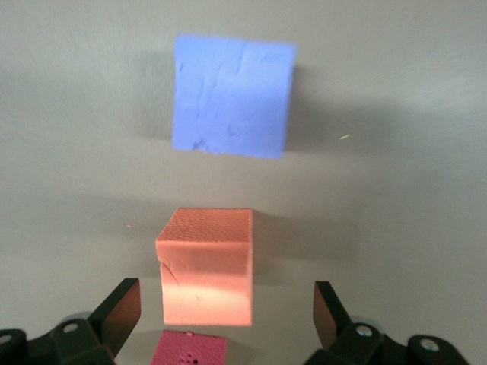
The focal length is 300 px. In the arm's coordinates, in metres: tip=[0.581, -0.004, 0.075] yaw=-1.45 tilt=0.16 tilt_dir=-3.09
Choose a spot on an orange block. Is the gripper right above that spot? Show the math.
Orange block: pixel (203, 247)
Spot straight below the gripper: (229, 275)
Error right in the image ≈ -0.016 m
Error up in the image ≈ 0.019 m
Image right, in the arm's axes = (cos(yaw), sin(yaw)) = (cos(-1.45), sin(-1.45)) = (0.121, -0.993)
Image up, in the arm's axes = (-sin(yaw), cos(yaw)) = (0.993, 0.121)
Move = error right · image right + error up · image up = -0.016 · (0.121, -0.993) + 0.019 · (0.993, 0.121) = (0.017, 0.018) m
New position = tip + move = (0.581, -0.004) + (0.017, 0.018) = (0.598, 0.014) m
Length of the move = √(0.017² + 0.018²) = 0.025 m
Lined up (within 0.02 m)? 0.025 ≥ 0.02, so no
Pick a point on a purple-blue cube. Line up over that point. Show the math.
Purple-blue cube: pixel (233, 83)
Spot straight below the gripper: (229, 275)
Error right in the image ≈ 0.006 m
Error up in the image ≈ 0.115 m
Image right, in the arm's axes = (cos(yaw), sin(yaw)) = (cos(-1.45), sin(-1.45)) = (0.121, -0.993)
Image up, in the arm's axes = (-sin(yaw), cos(yaw)) = (0.993, 0.121)
Move = error right · image right + error up · image up = 0.006 · (0.121, -0.993) + 0.115 · (0.993, 0.121) = (0.115, 0.008) m
New position = tip + move = (0.581, -0.004) + (0.115, 0.008) = (0.696, 0.004) m
Length of the move = √(0.115² + 0.008²) = 0.115 m
Lined up before the move (within 0.02 m)? 0.115 ≥ 0.02, so no
